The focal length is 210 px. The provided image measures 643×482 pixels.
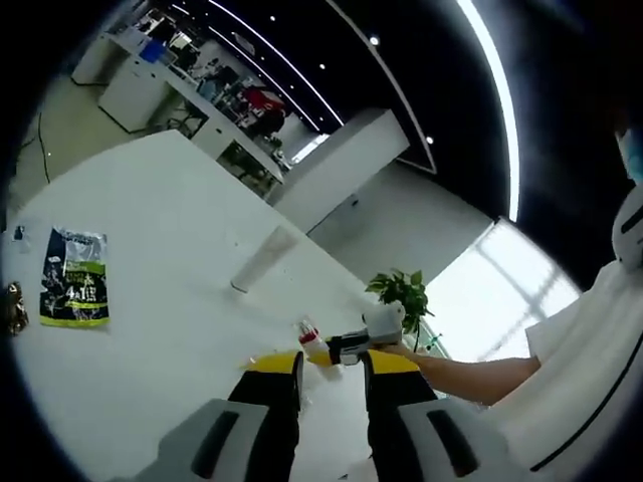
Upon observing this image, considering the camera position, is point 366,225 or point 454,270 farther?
point 366,225

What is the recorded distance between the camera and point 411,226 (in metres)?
2.97

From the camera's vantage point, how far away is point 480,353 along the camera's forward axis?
169.9cm

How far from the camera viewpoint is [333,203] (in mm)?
3004

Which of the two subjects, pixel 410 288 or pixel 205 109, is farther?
pixel 205 109

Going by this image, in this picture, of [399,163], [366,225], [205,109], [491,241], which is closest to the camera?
[205,109]

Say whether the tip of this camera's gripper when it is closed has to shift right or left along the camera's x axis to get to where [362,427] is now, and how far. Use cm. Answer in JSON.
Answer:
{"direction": "right", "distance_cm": 7.6}

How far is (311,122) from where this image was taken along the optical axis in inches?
205.69

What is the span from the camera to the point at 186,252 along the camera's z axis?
0.36 m

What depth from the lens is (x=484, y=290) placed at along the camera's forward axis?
78.53 inches

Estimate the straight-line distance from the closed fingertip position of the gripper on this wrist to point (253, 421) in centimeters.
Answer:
7.9

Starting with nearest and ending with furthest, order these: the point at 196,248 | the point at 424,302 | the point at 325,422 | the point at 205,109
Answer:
the point at 325,422
the point at 196,248
the point at 424,302
the point at 205,109

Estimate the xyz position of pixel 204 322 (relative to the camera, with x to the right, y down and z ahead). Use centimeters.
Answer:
(-20.7, 11.2, 29.0)

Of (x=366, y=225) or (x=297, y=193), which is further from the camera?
(x=366, y=225)

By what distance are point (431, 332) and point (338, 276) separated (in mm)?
1637

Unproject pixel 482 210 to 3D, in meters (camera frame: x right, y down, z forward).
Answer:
(2.136, -0.620, 2.393)

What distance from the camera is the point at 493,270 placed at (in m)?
2.02

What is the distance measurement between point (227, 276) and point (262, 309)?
10.8cm

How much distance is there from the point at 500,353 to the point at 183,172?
112.72 inches

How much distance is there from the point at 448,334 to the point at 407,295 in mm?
1560

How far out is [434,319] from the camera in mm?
2220

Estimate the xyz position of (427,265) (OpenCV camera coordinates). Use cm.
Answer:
(125.2, 14.6, 256.3)

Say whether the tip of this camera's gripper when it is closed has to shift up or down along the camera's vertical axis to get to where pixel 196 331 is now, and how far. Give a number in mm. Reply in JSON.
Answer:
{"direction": "down", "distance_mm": 69}

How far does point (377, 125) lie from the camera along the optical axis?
96.47 inches

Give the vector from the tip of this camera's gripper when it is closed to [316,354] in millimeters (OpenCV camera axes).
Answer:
(-24, 139, 245)

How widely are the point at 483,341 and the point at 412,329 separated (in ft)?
4.93

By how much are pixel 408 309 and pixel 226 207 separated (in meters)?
0.95
